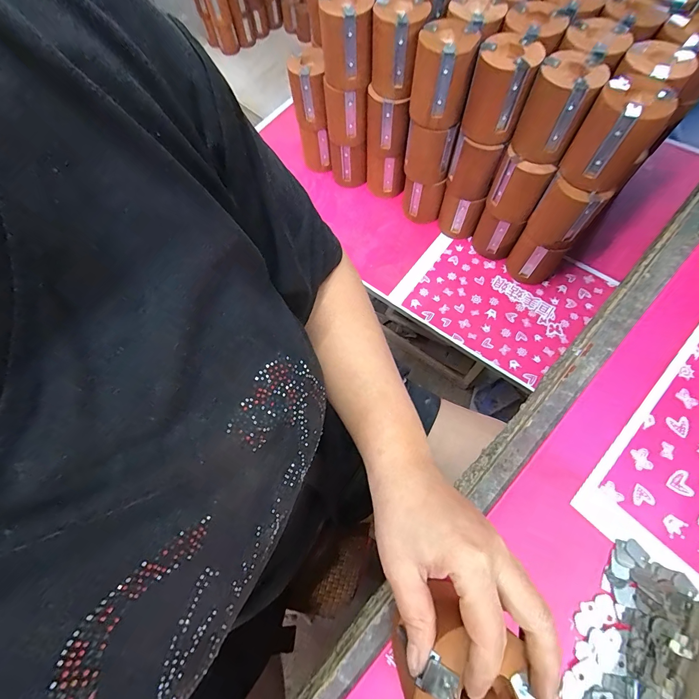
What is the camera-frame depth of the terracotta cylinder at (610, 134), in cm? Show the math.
Edge pixels: (650, 80), (585, 192)
Physical size parallel to the image plane ≈ 16.4 cm
Size in the image = √((650 − 585)² + (192 − 80)²) = 129 px
Focal length ≈ 360 px
Distance = focal length × physical size / size in the image = 360 × 16.4 / 129 = 45.8 cm
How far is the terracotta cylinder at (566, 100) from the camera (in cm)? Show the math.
Edge pixels: (587, 54), (522, 160)
Physical size parallel to the image plane ≈ 16.6 cm
Size in the image = √((587 − 522)² + (160 − 54)²) = 124 px
Distance = focal length × physical size / size in the image = 360 × 16.6 / 124 = 48.2 cm
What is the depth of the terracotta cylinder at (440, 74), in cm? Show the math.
Edge pixels: (454, 18), (426, 128)
Physical size parallel to the image plane ≈ 16.2 cm
Size in the image = √((454 − 426)² + (128 − 18)²) = 114 px
Distance = focal length × physical size / size in the image = 360 × 16.2 / 114 = 51.2 cm
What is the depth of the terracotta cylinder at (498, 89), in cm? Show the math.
Edge pixels: (522, 33), (475, 143)
Physical size parallel to the image plane ≈ 16.5 cm
Size in the image = √((522 − 475)² + (143 − 33)²) = 120 px
Distance = focal length × physical size / size in the image = 360 × 16.5 / 120 = 49.5 cm
